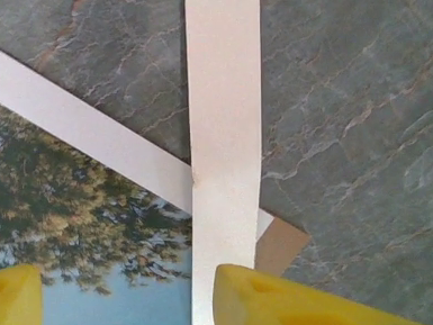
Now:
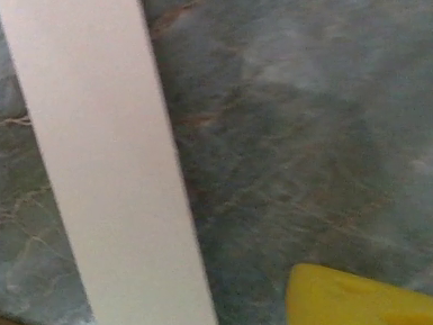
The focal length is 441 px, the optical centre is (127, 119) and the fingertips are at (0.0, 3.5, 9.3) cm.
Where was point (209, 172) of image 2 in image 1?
[265, 36]
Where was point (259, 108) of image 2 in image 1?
[296, 3]
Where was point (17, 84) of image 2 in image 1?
out of view
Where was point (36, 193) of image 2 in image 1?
[164, 33]
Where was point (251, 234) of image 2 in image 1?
[277, 79]
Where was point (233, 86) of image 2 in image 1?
out of view
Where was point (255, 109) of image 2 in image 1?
[294, 4]
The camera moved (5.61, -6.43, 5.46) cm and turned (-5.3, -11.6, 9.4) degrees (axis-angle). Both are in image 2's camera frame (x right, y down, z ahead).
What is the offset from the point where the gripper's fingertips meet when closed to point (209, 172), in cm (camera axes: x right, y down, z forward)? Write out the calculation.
Match in image 1: (265, 36)
Lens distortion: small
Corrected for the turn = (265, 36) rotated by (5.3, 11.6, -9.4) degrees = (355, -49)
Disparity in y = -49 - 172 = -221 px
Pixels from centre = -49 - 119 = -168 px
Depth = (focal length * move down - pixels from centre * move ahead) / disparity = (441 * (-6.43) - (-168) * 5.46) / (-221) = (-2835.63 - (-917.28)) / (-221) = -1918.35 / (-221) = 8.7 cm
Right of the camera = (x - centre x) * depth / focal length = (209 - 127) * 8.7 / 441 = 1.6 cm
Down from the camera = (y - centre y) * depth / focal length = (172 - 119) * 8.7 / 441 = 1.0 cm
Offset = (right, down, depth) - fingertips = (1.6, 1.0, 8.7) - (0.0, 3.5, 9.3) = (1.6, -2.5, -0.6) cm
Between the fingers? no
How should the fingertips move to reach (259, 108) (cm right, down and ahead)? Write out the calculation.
Match in image 1: (296, 3)
Lens distortion: small
Corrected for the turn = (296, 3) rotated by (5.3, 11.6, -9.4) degrees = (388, -95)
Disparity in y = -95 - 108 = -203 px
Pixels from centre = -95 - 119 = -214 px
Depth = (focal length * move down - pixels from centre * move ahead) / disparity = (441 * (-6.43) - (-214) * 5.46) / (-203) = (-2835.63 - (-1168.44)) / (-203) = -1667.19 / (-203) = 8.2 cm
Right of the camera = (x - centre x) * depth / focal length = (259 - 127) * 8.2 / 441 = 2.5 cm
Down from the camera = (y - centre y) * depth / focal length = (108 - 119) * 8.2 / 441 = -0.2 cm
Offset = (right, down, depth) - fingertips = (2.5, -0.2, 8.2) - (0.0, 3.5, 9.3) = (2.5, -3.7, -1.1) cm
Between the fingers? no
